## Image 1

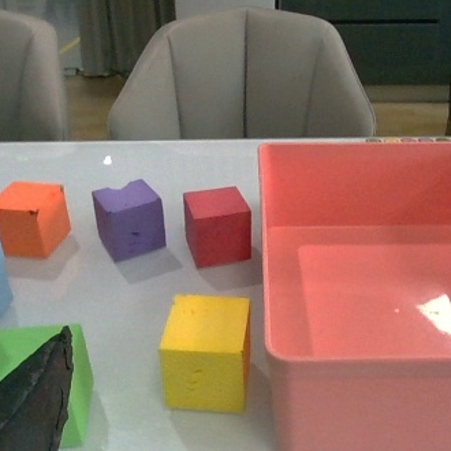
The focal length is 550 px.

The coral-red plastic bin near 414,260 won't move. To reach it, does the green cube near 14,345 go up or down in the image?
up
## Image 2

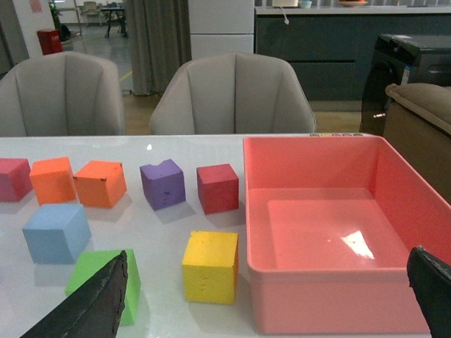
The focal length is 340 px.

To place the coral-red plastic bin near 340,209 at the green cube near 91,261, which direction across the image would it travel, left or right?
left
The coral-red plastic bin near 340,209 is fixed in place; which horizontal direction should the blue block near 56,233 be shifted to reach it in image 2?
right
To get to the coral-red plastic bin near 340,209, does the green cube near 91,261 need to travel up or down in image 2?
up
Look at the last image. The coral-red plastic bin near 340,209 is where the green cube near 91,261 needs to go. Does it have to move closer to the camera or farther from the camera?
farther
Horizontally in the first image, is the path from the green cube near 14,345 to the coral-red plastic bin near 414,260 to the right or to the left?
right
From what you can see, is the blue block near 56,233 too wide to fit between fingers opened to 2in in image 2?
yes
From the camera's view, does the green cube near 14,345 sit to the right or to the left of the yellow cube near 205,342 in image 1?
left
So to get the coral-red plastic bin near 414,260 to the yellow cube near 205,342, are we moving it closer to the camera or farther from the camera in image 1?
closer
